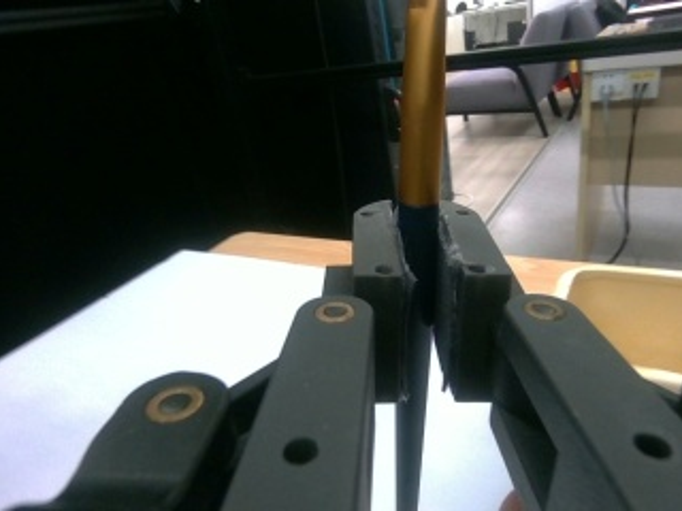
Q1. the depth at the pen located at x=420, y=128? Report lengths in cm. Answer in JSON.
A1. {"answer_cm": 9.3}

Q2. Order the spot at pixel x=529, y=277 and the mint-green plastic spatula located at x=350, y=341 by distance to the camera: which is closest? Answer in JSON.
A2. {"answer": null}

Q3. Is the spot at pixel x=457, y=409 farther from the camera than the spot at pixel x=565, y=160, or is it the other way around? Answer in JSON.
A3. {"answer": "spot at pixel x=565, y=160"}

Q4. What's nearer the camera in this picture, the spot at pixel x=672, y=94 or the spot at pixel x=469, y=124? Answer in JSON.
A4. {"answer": "spot at pixel x=672, y=94"}

